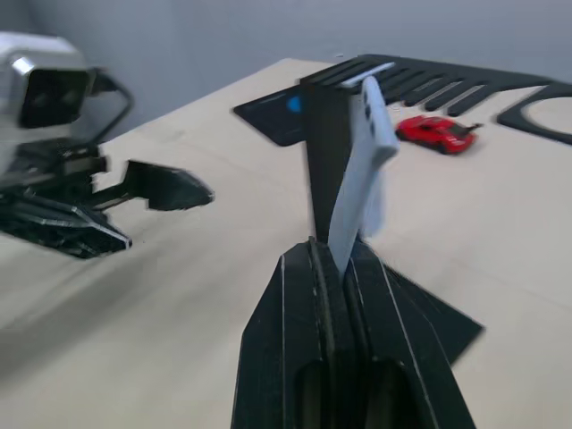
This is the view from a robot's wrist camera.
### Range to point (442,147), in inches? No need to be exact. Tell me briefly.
The camera is separated from point (442,147) by 16 in.

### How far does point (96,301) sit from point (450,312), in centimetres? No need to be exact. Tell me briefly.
Straight-line distance, point (450,312) to point (96,301): 29 cm.

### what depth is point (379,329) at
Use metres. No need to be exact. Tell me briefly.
The z-distance from the camera to point (379,329) is 0.06 m.

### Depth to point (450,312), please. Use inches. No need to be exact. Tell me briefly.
Point (450,312) is at a depth of 10 in.

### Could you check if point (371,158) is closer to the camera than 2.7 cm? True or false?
false

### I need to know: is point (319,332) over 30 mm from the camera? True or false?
true

